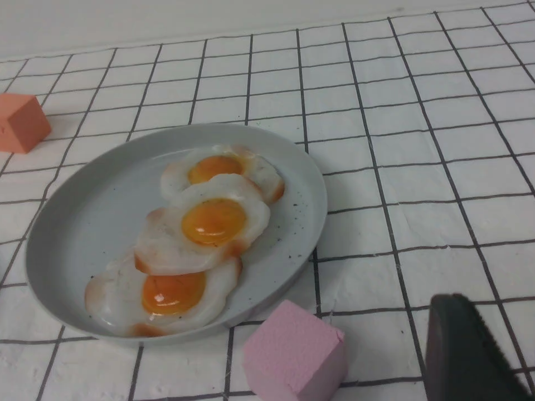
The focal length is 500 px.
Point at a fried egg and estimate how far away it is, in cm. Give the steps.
Position in the image: (221, 159)
Edge pixels: (164, 172), (279, 175)
Size in pixels = sqrt((279 - 164)^2 + (175 - 172)^2) = 115 px
Real size: about 8.4 cm
Depth = focal length * real size / size in pixels = 500 * 8.4 / 115 = 36.5 cm
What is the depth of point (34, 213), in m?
0.357
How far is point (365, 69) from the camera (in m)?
0.458
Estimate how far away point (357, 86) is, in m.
0.440
